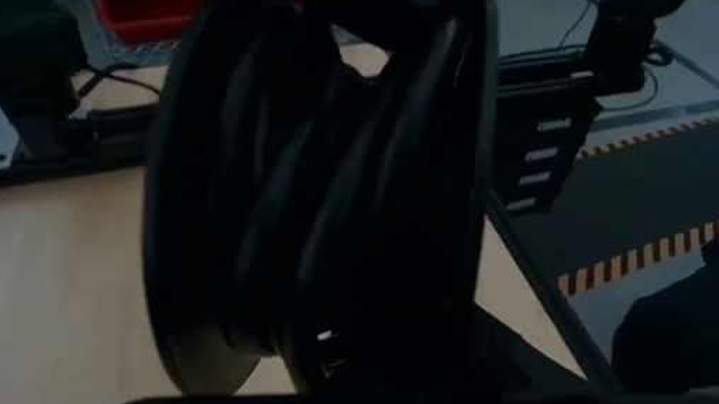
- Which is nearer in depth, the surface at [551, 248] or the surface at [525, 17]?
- It looks like the surface at [551, 248] is nearer.
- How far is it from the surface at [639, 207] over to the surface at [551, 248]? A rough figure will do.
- It comes to 37 cm.
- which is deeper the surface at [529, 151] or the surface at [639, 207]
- The surface at [639, 207] is the farther one.
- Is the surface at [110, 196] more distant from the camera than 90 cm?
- no
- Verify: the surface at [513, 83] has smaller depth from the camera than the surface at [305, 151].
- no
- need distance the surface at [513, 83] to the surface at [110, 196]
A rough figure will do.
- Estimated: 42 cm.
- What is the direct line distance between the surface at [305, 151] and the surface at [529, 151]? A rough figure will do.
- It comes to 50 cm.
